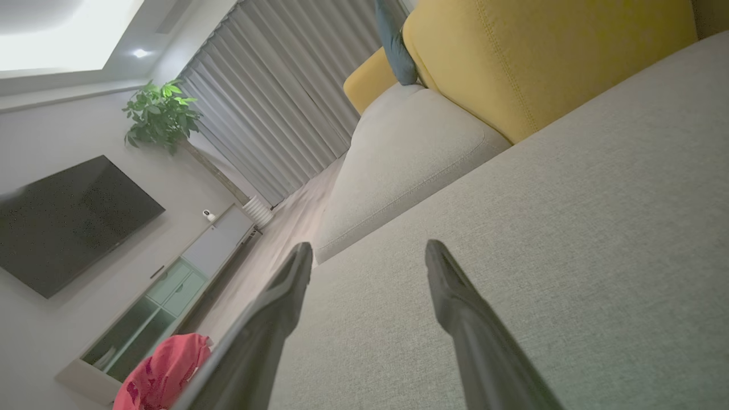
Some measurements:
Seen from the camera, the surface at (505, 205) lies at a depth of 0.3 meters.
The picture puts the surface at (110, 186) at a depth of 2.5 meters.
Of the two, the surface at (275, 208) and the surface at (54, 332), the one nearest the camera is the surface at (54, 332).
Measured from the camera, the surface at (179, 36) is 3.3 meters away.
In the comparison between the surface at (281, 48) and the surface at (485, 384), the closer to the camera is the surface at (485, 384).
In the real scene, the surface at (505, 205) and the surface at (179, 36) are separated by 4.5 meters, point to point.
A string stretched from the surface at (110, 186) to the surface at (54, 332) would measure 1.3 meters.
